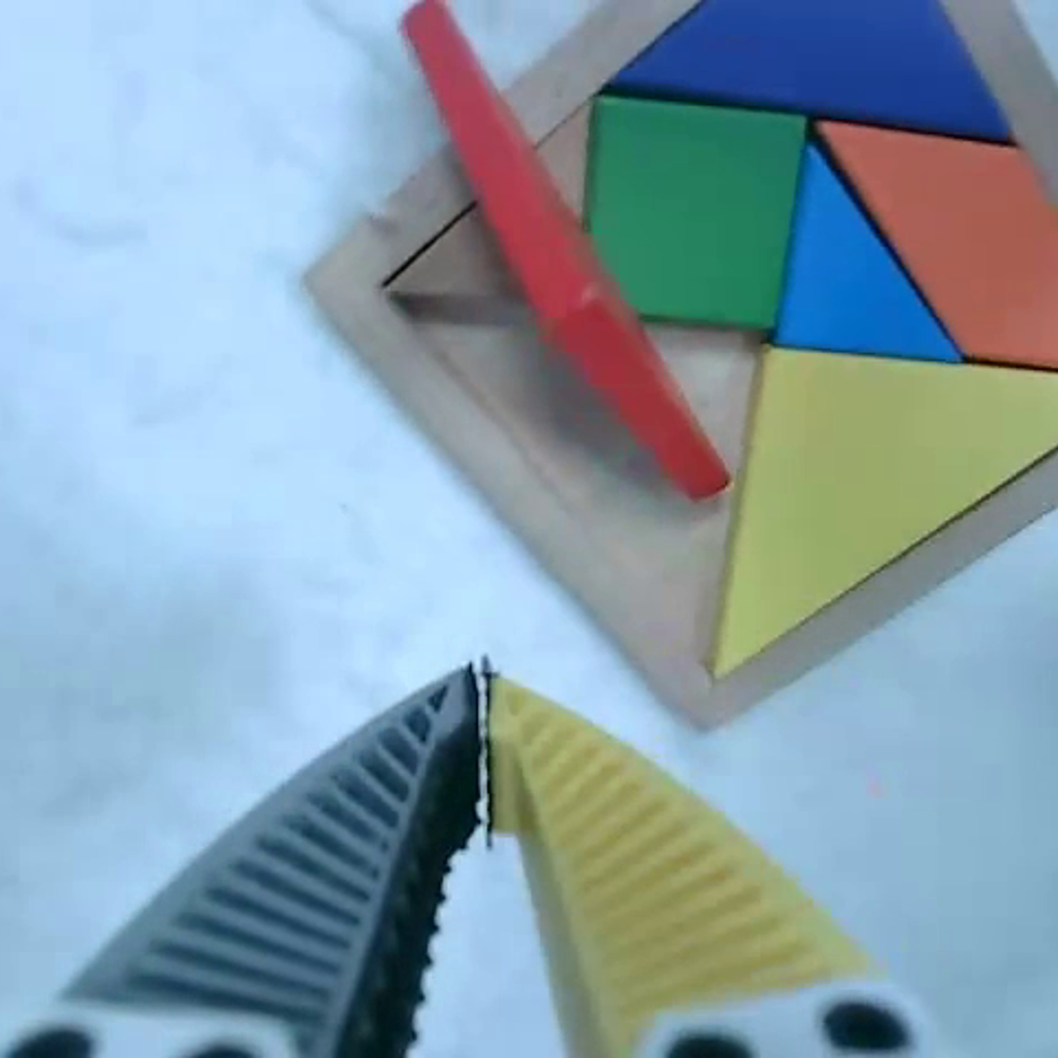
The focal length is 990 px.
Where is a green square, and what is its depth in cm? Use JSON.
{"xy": [693, 208], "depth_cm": 17.2}
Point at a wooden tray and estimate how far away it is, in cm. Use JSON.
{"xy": [503, 463], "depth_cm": 19.8}
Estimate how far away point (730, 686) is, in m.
0.213
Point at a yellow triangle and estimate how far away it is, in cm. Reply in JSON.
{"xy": [880, 477], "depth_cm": 19.4}
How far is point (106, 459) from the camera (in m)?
0.204
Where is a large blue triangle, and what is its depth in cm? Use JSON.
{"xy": [814, 54], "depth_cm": 16.3}
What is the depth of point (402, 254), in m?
0.180
